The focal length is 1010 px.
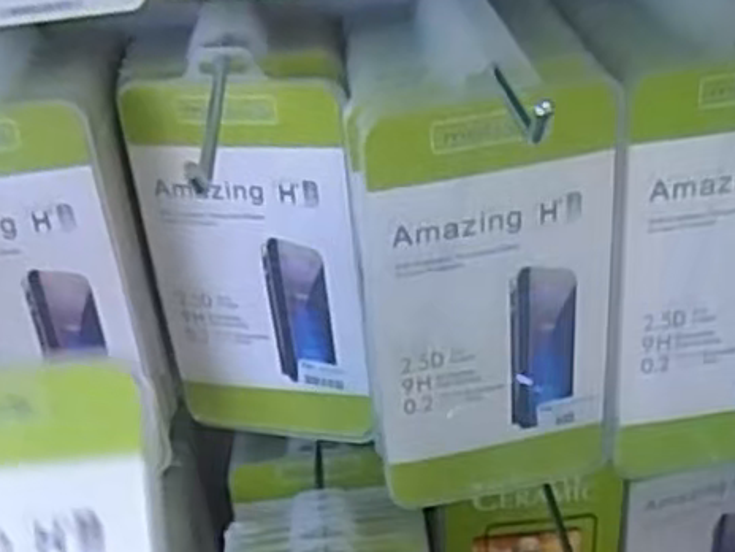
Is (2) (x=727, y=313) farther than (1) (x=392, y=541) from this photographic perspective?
No

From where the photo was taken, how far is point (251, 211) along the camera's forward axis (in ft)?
1.284

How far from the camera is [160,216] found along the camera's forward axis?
40.1cm

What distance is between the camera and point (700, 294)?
37.5 cm

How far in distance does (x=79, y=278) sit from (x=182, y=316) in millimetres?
58

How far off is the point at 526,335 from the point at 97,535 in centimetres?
18.2

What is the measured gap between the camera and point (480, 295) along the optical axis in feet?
1.179

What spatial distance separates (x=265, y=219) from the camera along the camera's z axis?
392 millimetres

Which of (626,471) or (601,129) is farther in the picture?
(626,471)

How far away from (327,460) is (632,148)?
215 millimetres

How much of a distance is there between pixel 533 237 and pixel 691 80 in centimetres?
7.2

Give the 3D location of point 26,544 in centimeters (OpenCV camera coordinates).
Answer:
(-8.3, 6.5, 24.5)

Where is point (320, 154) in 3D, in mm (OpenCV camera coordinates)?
(-17, -44, 371)

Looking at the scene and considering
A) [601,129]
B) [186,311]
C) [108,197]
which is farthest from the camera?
[186,311]

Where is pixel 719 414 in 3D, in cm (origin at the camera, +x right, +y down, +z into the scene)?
(13.9, 5.5, 40.4)

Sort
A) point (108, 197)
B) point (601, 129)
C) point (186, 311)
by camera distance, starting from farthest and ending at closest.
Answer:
point (186, 311) > point (108, 197) > point (601, 129)

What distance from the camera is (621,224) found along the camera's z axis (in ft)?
1.175

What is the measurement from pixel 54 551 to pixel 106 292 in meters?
0.154

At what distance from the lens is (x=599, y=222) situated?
14.01 inches

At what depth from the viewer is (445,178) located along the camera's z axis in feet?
1.100

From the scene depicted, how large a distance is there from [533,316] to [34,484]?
0.192m

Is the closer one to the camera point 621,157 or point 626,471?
point 621,157

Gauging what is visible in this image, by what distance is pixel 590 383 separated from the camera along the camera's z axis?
0.391 metres
